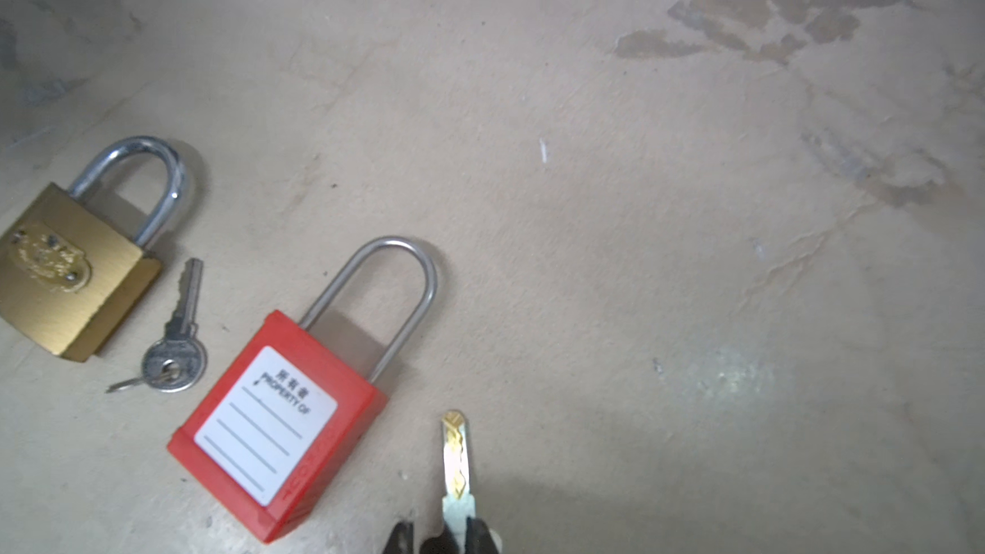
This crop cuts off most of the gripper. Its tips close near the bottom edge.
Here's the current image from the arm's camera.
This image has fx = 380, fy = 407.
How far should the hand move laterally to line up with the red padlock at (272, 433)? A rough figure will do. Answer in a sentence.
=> The side-to-side move that centers the gripper on the red padlock at (272, 433) is 4 cm left.
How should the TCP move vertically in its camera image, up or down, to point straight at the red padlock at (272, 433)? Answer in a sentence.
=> To be aimed dead at the red padlock at (272, 433), I should move in my camera view up.
